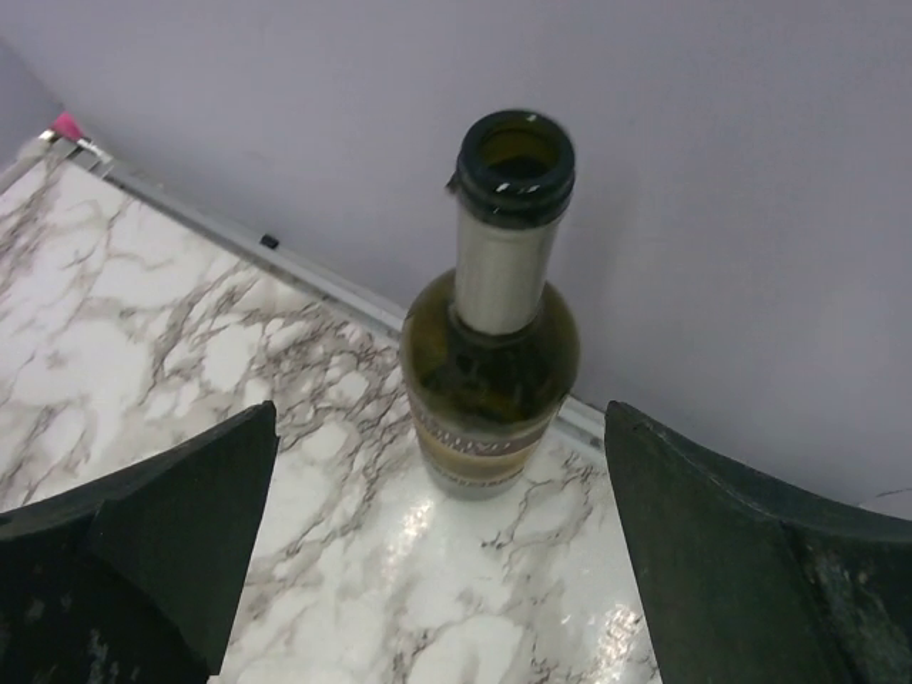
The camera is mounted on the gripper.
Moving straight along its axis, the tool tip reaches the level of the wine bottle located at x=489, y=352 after 4.1 centimeters.
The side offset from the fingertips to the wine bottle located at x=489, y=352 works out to 1.6 centimeters right.
